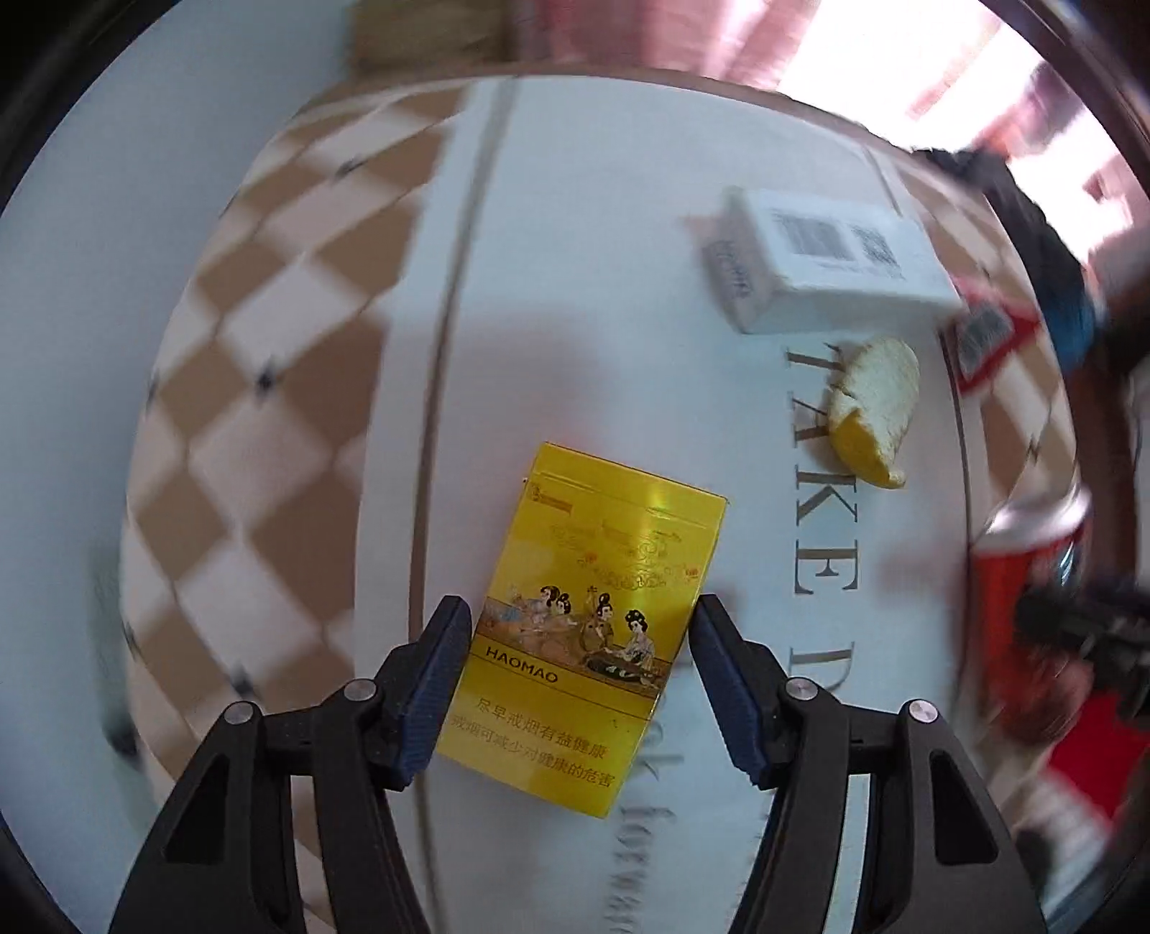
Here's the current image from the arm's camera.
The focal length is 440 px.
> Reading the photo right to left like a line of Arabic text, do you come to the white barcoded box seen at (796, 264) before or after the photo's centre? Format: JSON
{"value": "before"}
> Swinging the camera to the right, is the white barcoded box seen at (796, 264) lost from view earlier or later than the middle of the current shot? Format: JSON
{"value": "later"}
